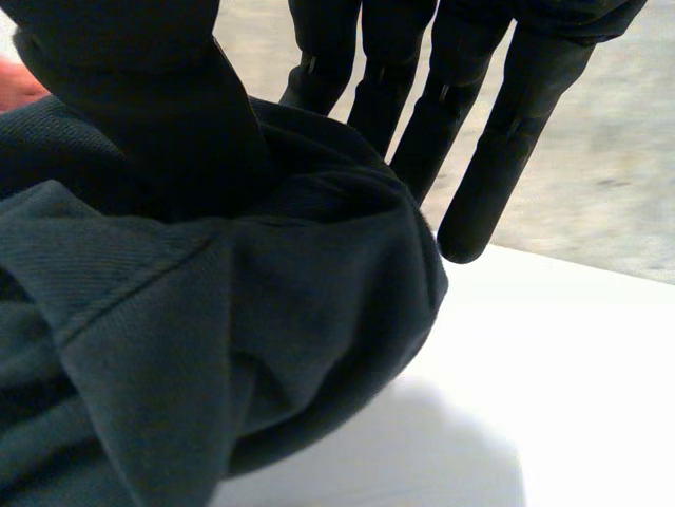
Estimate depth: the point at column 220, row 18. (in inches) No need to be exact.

25 in

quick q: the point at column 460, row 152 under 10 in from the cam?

No

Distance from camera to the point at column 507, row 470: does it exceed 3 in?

Yes

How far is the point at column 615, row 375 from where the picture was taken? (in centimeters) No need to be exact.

25 cm

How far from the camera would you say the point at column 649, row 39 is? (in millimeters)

463 mm

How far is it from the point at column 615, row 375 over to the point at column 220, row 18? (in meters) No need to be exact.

0.68 m

